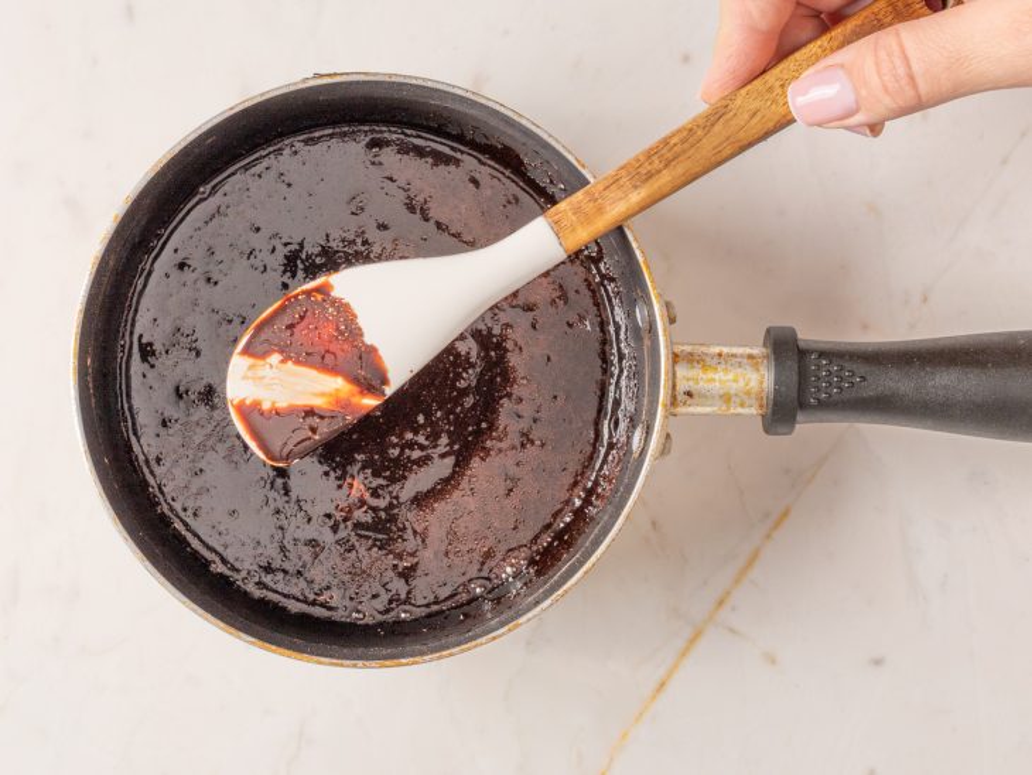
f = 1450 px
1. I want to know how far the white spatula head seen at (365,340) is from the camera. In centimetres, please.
Looks like 38.0 centimeters.
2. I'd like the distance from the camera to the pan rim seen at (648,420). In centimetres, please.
39.6 centimeters.
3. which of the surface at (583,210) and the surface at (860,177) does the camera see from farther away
The farther one is the surface at (860,177).
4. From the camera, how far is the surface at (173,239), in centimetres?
Estimated at 40.0 centimeters.
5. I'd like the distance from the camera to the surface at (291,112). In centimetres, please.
Somewhere near 39.7 centimeters.
